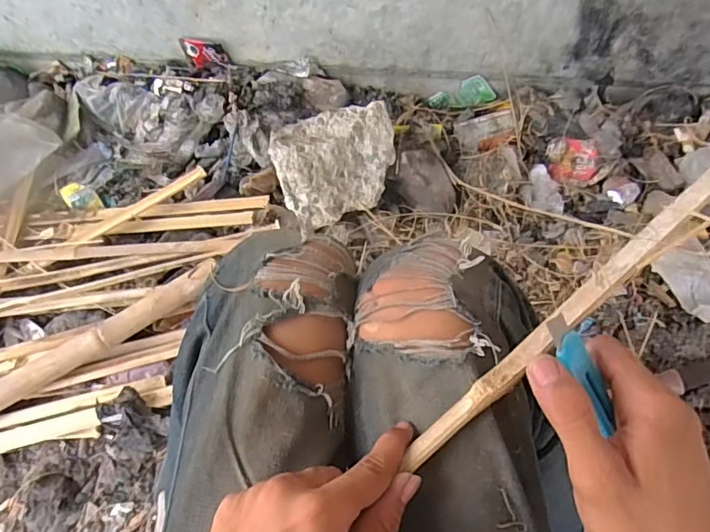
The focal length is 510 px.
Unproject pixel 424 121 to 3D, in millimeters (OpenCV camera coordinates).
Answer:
(136, -282, 990)

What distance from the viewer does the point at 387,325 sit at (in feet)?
1.113

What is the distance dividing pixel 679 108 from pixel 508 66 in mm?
323

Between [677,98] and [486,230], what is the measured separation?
44.4cm

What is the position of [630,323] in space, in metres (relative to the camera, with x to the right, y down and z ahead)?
(0.441, 0.092, 0.816)

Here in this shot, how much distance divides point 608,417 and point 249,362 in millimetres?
218

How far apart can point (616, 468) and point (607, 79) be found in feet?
3.043

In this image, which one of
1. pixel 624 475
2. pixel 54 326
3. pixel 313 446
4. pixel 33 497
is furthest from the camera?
pixel 54 326

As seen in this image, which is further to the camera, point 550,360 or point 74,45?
point 74,45

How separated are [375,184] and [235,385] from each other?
61.3cm

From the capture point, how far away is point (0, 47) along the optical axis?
1.037 m

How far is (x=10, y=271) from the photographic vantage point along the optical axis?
33.49 inches

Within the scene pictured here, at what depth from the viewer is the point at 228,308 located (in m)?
0.359

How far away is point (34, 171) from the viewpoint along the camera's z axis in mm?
936

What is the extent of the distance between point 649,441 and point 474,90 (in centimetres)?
89.9

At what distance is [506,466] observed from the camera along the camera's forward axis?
30.8 cm

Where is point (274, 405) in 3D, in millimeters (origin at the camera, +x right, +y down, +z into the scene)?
(-52, 91, 330)

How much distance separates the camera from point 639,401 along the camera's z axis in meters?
0.268

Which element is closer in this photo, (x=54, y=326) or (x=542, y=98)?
(x=54, y=326)

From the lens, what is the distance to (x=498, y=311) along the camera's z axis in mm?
344

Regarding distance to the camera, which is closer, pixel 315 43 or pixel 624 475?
pixel 624 475

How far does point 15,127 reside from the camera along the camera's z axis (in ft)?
3.106

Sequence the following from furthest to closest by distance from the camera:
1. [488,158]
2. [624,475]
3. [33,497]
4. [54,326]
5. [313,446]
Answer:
[488,158], [54,326], [33,497], [313,446], [624,475]
